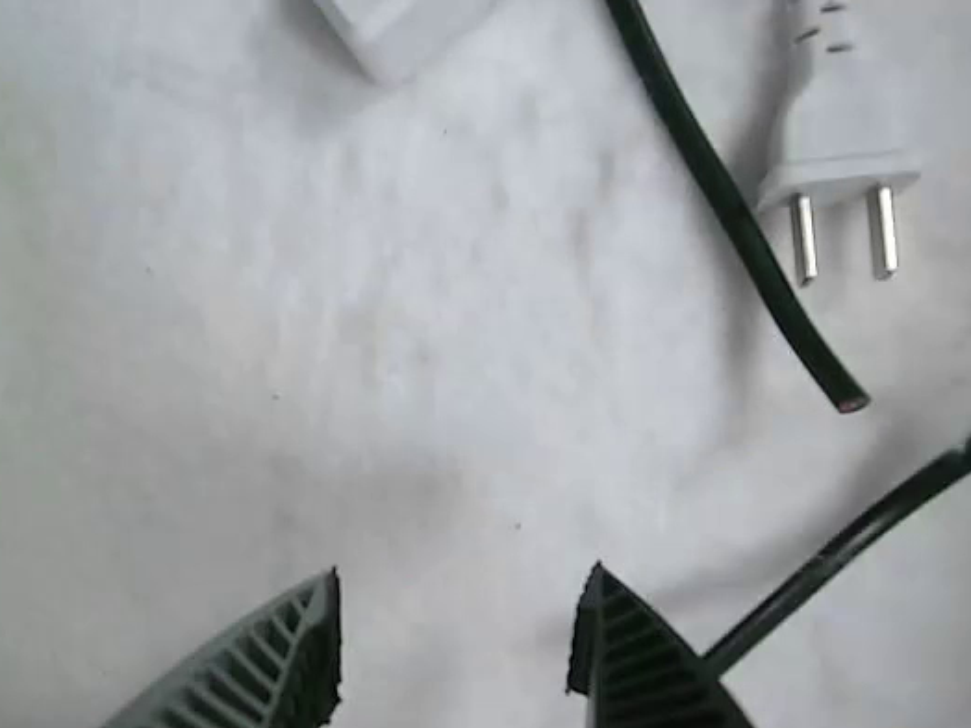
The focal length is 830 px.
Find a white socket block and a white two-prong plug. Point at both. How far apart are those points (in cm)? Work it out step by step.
White socket block: at (393, 36), depth ≈ 14.3 cm
White two-prong plug: at (838, 152), depth ≈ 13.3 cm
Gap across the image ≈ 7.4 cm
Depth gap = 14.3 − 13.3 = 1.0 cm
Distance = √(gap across the image² + depth gap²) = √(7.4² + 1.0²) = 7.5 cm
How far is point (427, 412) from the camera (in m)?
0.15
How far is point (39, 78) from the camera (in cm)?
16.6
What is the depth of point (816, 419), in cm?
14.3
